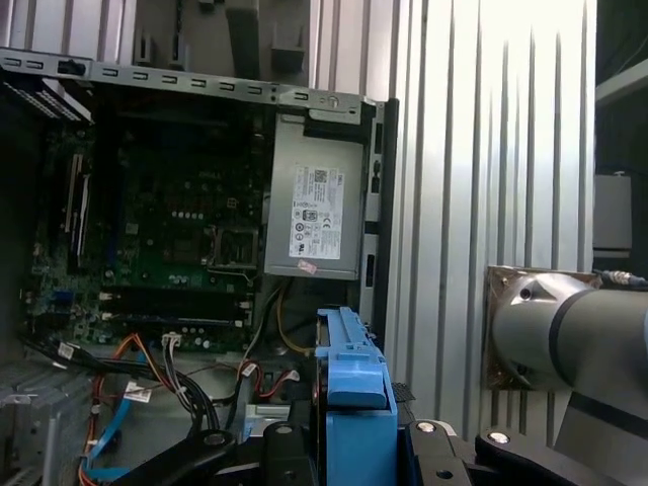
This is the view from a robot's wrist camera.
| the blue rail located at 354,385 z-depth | 12.1 cm. |
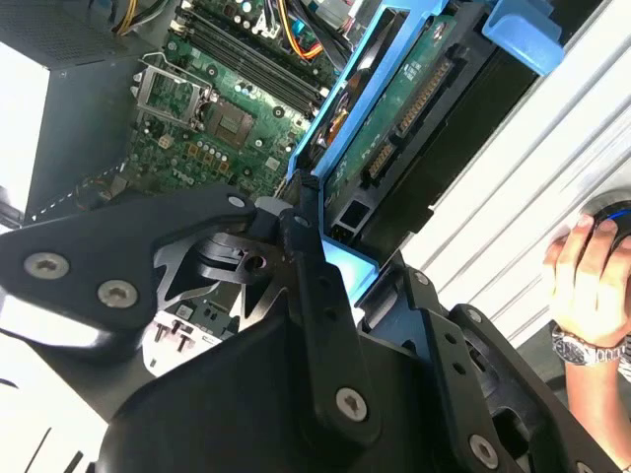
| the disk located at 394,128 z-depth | 11.6 cm. |
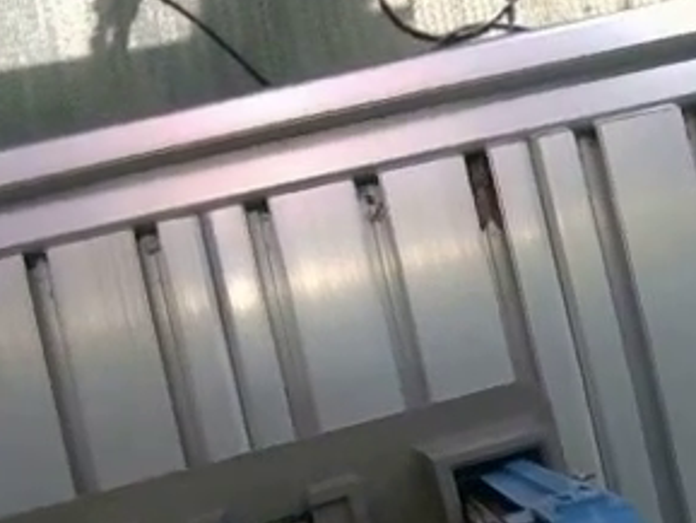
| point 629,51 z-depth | 35.0 cm. |
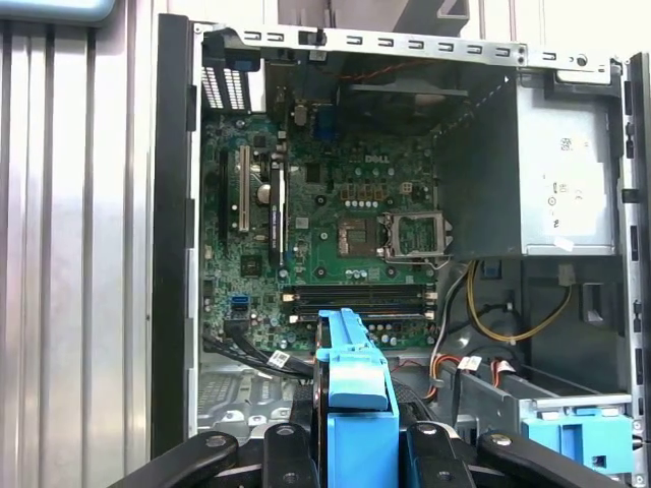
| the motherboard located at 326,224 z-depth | 42.2 cm. |
